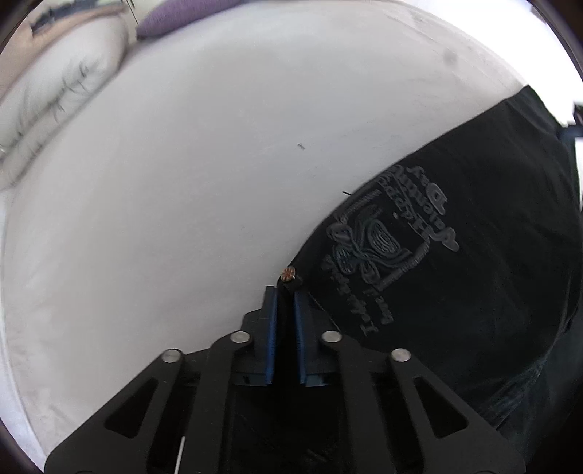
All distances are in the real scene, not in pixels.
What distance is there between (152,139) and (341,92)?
20.4 cm

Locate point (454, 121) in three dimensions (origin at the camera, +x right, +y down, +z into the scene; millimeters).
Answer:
(183, -123, 169)

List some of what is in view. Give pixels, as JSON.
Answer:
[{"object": "copper rivet", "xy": [288, 274]}]

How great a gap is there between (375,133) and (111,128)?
34.5cm

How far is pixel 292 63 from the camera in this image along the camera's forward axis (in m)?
0.22

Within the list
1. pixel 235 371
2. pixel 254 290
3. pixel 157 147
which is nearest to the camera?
pixel 235 371

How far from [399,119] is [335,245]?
14.3 cm

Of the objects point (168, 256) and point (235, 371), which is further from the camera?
point (168, 256)

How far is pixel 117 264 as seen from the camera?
0.15 m

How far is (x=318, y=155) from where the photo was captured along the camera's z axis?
0.536ft

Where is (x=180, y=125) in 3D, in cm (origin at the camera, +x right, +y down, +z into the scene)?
(-11.1, -11.3, 19.5)

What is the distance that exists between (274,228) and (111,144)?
255 mm

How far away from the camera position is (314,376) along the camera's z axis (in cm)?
6.1

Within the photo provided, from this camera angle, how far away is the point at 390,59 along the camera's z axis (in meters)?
0.21

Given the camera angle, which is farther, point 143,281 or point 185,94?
point 185,94

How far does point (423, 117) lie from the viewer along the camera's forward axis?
0.17 metres

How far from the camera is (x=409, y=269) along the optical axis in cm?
12.7

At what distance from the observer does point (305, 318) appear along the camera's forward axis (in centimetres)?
9.0
